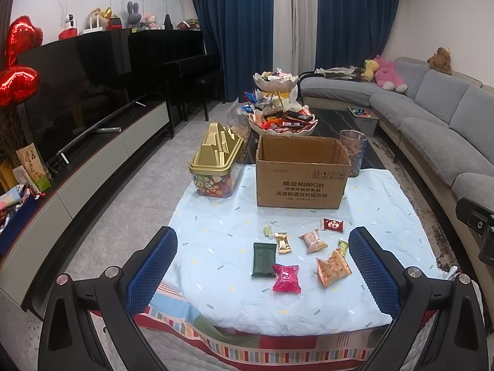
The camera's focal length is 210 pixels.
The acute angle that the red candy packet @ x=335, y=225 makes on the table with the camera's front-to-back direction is 62 deg.
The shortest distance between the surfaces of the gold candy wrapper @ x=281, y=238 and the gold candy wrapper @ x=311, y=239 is 0.03 m.
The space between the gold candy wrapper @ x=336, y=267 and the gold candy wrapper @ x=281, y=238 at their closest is 0.07 m.
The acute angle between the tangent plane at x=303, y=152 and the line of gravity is 2 deg.
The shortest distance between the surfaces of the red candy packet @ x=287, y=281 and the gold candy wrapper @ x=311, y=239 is 0.04 m.
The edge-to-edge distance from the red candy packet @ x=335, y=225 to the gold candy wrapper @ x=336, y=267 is 0.08 m.
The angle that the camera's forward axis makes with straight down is 51 deg.
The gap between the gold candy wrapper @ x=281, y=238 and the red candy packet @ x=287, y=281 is 0.04 m.
